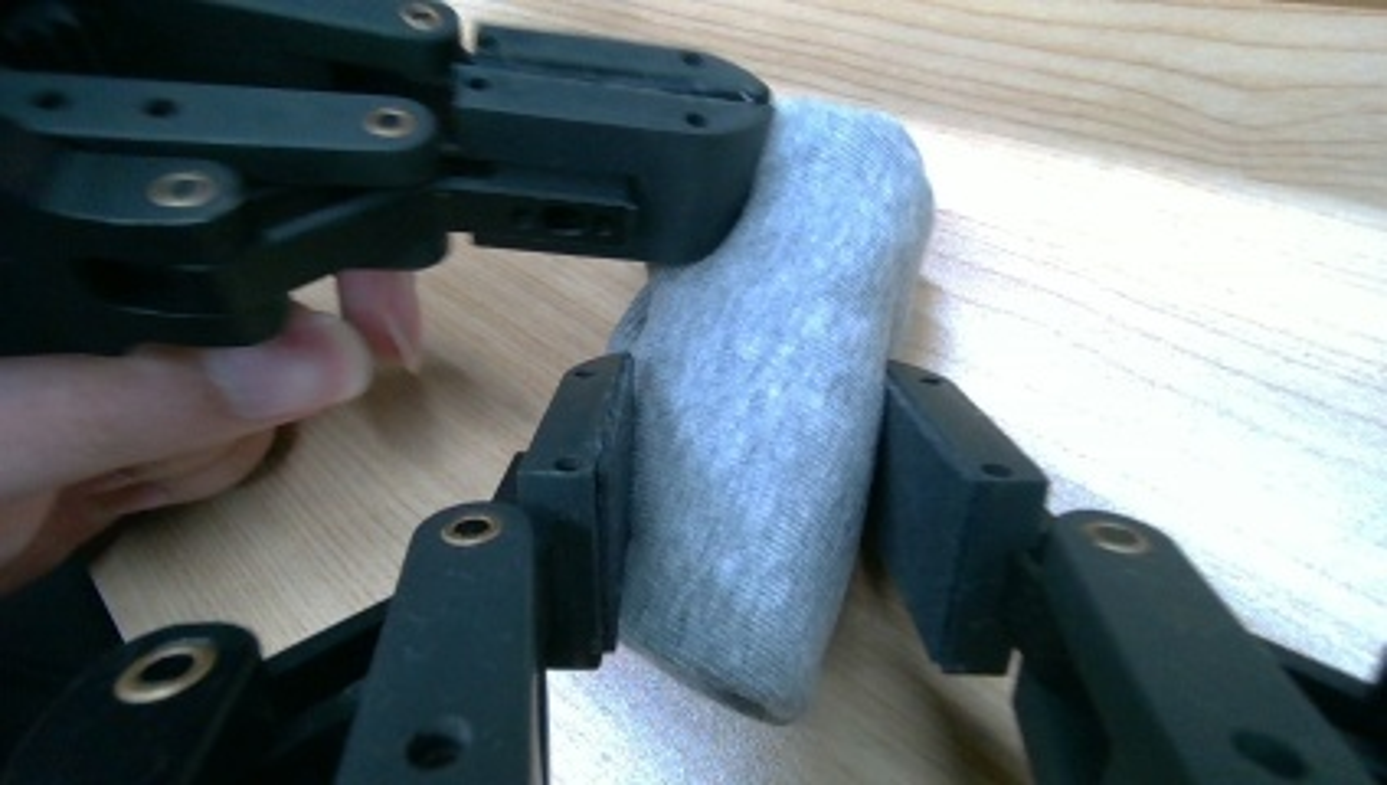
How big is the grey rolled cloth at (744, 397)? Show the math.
Physical span ≈ 7.4 cm
Edges: (681, 680), (812, 99)
Apparent span = √((812 - 681)² + (680 - 99)²) = 596 px
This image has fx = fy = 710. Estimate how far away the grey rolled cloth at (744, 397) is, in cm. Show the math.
Depth = focal length × physical span / apparent span = 710 × 7.4 / 596 = 8.8 cm
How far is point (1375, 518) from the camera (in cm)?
8.6
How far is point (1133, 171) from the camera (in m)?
0.12
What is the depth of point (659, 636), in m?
0.08
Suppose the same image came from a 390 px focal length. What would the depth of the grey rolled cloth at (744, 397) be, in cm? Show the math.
Depth = focal length × physical span / apparent span = 390 × 7.4 / 596 = 4.8 cm
